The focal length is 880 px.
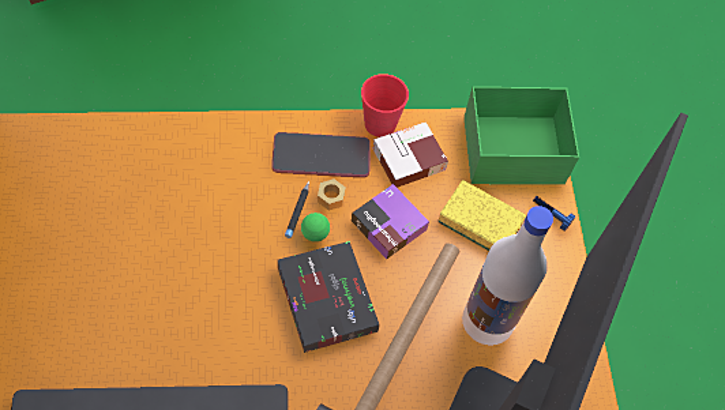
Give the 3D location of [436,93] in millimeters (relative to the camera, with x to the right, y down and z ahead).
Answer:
(208, -312, 2484)

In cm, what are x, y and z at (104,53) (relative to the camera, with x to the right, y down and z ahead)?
(-71.2, -41.7, 247.0)

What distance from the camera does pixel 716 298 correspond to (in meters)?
2.219

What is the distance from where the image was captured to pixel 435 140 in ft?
4.525

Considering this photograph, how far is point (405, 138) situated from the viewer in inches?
54.24

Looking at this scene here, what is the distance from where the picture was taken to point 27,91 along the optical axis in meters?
2.388

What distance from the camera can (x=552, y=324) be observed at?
49.82 inches

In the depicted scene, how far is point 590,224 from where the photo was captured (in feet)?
7.562

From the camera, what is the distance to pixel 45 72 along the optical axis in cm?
242.4

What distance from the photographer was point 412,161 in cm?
135.7

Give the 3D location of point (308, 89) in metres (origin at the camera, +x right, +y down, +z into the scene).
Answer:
(-0.148, -0.319, 2.460)

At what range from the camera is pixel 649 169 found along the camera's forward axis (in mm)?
937
